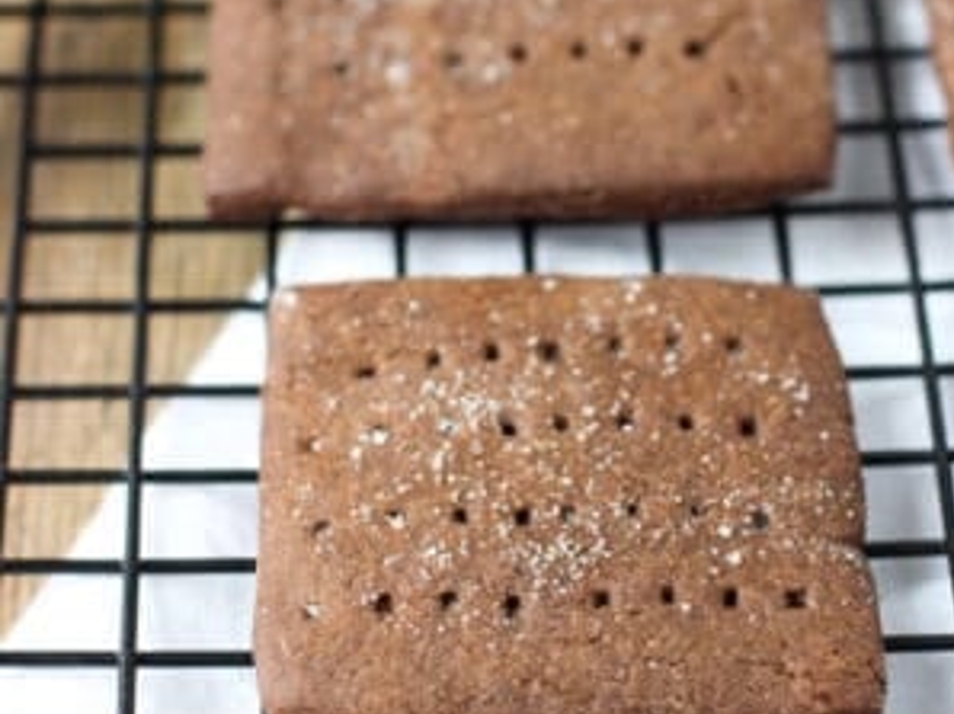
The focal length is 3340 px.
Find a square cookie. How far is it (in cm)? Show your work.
Location: (565, 520)
Opposite edges: (264, 494), (859, 545)
Apparent size = sqrt((859 - 264)^2 + (545 - 494)^2) = 597 px
Real size ≈ 6.3 cm
Distance = focal length * real size / apparent size = 3340 * 6.3 / 597 = 35.2 cm
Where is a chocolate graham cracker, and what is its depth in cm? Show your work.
Location: (520, 27)
Opposite edges: (212, 52), (821, 1)
Apparent size = sqrt((821 - 212)^2 + (52 - 1)^2) = 611 px
Real size ≈ 7.0 cm
Distance = focal length * real size / apparent size = 3340 * 7.0 / 611 = 38.3 cm
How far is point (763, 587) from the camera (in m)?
0.346
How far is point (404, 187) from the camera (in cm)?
37.4
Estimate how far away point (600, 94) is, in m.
0.378
